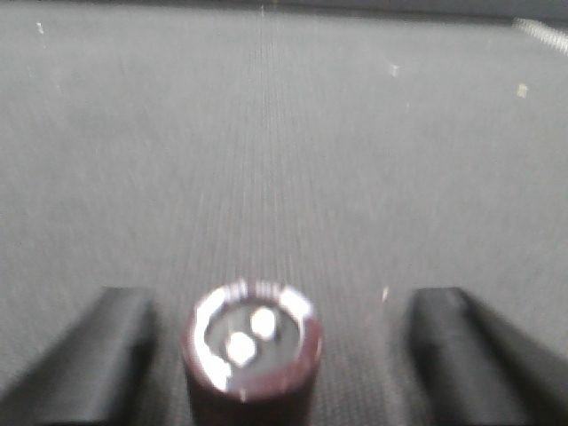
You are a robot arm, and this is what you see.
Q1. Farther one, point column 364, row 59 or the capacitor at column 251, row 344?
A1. point column 364, row 59

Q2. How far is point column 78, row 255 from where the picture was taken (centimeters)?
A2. approximately 16.6 centimeters

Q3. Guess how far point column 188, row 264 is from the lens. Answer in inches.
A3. approximately 6.6 inches

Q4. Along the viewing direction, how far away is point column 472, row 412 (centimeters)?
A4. approximately 7.2 centimeters

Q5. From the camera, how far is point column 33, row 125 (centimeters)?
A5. approximately 23.7 centimeters

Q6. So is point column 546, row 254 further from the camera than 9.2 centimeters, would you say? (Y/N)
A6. Y

